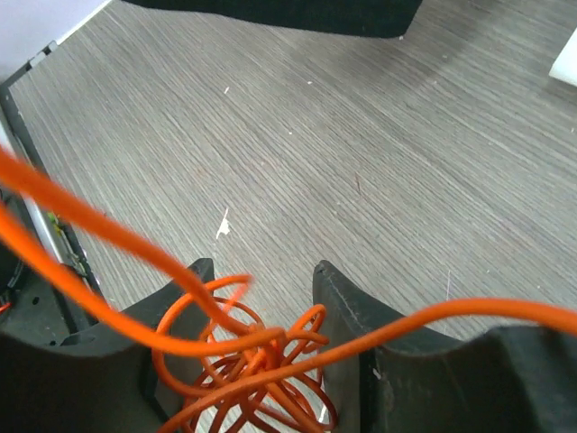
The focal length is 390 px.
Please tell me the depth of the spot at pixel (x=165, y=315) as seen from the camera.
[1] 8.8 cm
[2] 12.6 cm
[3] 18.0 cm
1
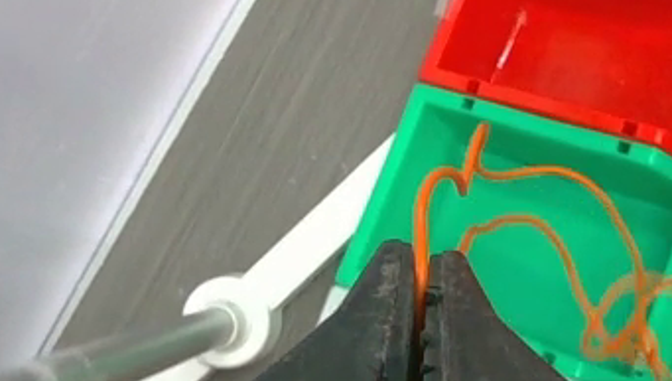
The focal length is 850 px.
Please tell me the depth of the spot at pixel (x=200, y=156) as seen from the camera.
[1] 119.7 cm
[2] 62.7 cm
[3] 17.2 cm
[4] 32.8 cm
2
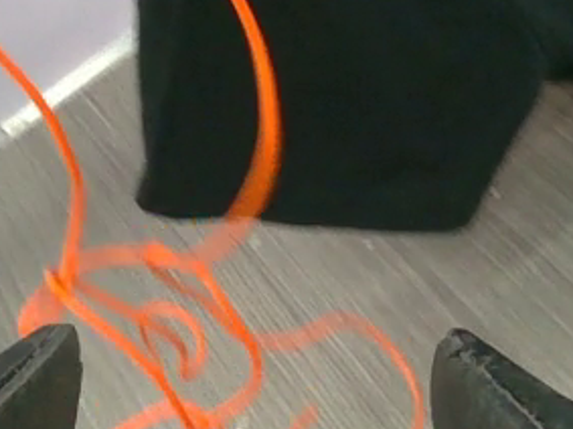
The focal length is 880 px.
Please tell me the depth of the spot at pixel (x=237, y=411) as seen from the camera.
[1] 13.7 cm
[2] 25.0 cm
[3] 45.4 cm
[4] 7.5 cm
3
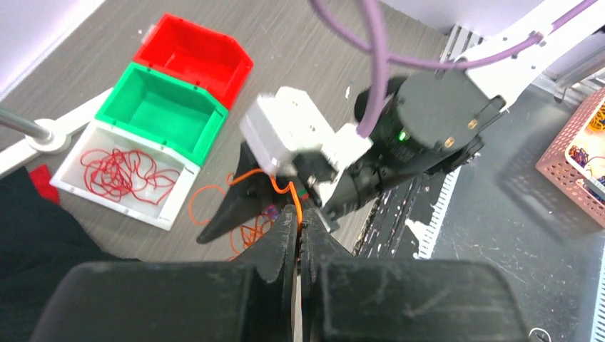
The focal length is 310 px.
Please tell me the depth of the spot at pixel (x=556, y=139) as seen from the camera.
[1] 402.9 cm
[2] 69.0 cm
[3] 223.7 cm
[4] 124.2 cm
2
